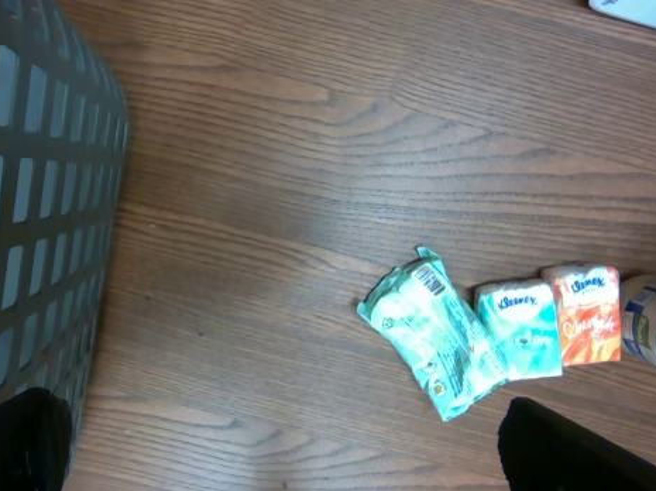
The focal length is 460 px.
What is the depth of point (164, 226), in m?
0.374
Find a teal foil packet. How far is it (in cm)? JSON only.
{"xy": [415, 309], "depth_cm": 35.7}
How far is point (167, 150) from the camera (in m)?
0.365
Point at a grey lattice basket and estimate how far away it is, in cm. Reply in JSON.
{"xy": [20, 138], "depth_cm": 17.1}
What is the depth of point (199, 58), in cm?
35.5
